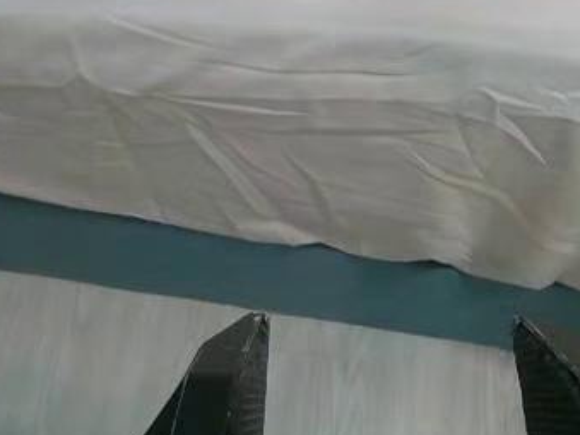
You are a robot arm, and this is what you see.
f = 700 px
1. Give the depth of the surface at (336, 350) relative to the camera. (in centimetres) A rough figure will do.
80 cm from the camera.
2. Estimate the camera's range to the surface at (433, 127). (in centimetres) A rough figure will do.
49 cm.
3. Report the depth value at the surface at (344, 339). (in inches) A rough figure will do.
32 in from the camera.
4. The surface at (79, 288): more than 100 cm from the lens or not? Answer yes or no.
no
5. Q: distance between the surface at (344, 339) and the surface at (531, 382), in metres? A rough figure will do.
Estimated: 0.72 m.
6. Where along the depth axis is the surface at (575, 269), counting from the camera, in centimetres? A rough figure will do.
Its depth is about 57 cm.
